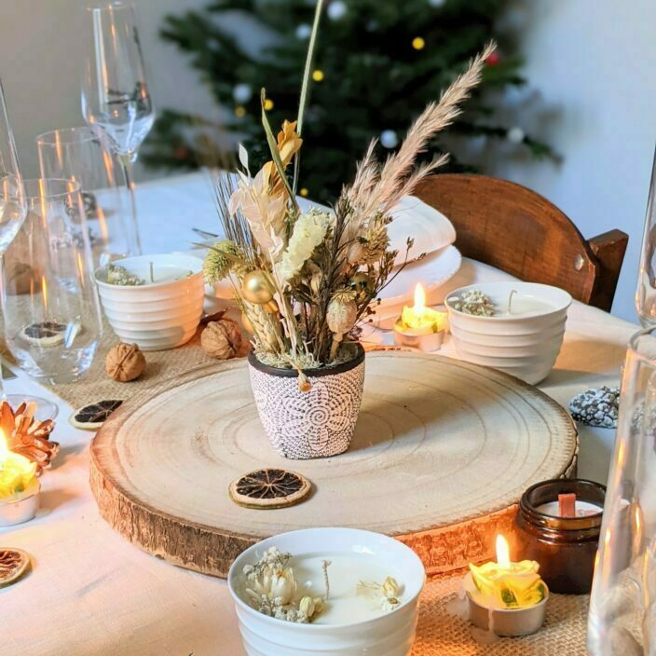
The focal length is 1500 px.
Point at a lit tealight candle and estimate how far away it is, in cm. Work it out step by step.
Position in the image: (506, 594)
Opposite edges: (497, 538), (526, 635)
Size in the image = sqrt((526 - 497)^2 + (635 - 538)^2) = 101 px
Real size ≈ 5.1 cm
Distance from the camera = focal length * real size / size in the image = 1500 * 5.1 / 101 = 75.7 cm
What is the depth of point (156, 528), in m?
0.829
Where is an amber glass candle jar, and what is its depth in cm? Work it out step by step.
Position in the image: (562, 533)
Opposite edges: (557, 479), (566, 594)
Size in the image = sqrt((566 - 557)^2 + (594 - 479)^2) = 115 px
Real size ≈ 6.0 cm
Distance from the camera = focal length * real size / size in the image = 1500 * 6.0 / 115 = 78.3 cm
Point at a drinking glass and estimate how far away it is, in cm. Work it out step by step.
Position in the image: (94, 188)
Opposite edges: (62, 130), (128, 255)
Size in the image = sqrt((128 - 62)^2 + (255 - 130)^2) = 141 px
Real size ≈ 12.0 cm
Distance from the camera = focal length * real size / size in the image = 1500 * 12.0 / 141 = 127.7 cm
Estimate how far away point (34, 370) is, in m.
1.069
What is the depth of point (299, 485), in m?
0.860
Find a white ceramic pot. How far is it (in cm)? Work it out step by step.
Position in the image: (512, 330)
Opposite edges: (451, 332), (564, 326)
Size in the image = sqrt((564 - 451)^2 + (332 - 326)^2) = 113 px
Real size ≈ 7.7 cm
Distance from the camera = focal length * real size / size in the image = 1500 * 7.7 / 113 = 102.2 cm
